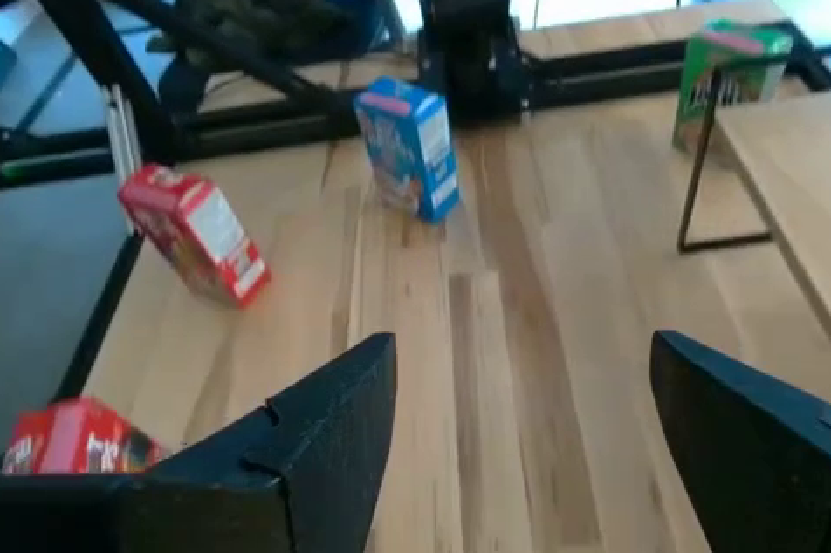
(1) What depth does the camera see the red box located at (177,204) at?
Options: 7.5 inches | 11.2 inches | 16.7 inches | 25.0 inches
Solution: 16.7 inches
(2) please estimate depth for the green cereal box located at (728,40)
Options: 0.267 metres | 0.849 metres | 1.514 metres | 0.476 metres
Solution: 0.476 metres
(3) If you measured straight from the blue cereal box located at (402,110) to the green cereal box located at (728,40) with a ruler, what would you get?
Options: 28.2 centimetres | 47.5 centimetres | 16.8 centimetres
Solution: 28.2 centimetres
